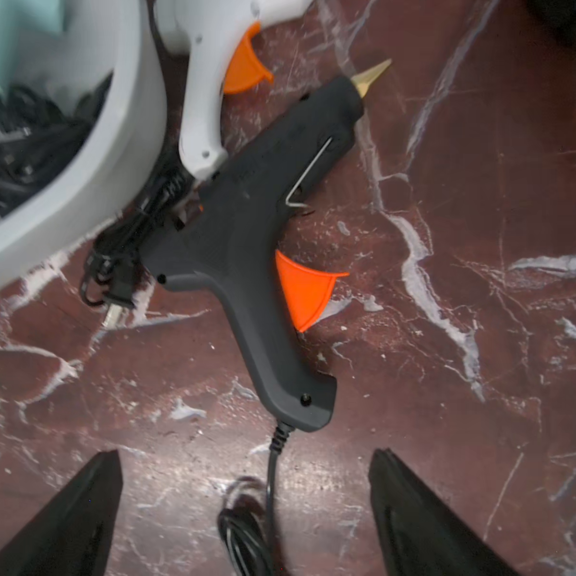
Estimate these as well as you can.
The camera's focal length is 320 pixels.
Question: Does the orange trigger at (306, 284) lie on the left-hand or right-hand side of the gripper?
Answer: Right.

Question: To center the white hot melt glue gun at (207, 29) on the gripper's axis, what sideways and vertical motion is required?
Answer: Left by 2.2 centimeters / up by 12.8 centimeters.

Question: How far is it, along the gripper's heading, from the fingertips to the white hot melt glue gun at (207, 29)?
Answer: 16.9 centimeters.

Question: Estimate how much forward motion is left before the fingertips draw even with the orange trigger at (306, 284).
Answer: 10.5 centimeters.

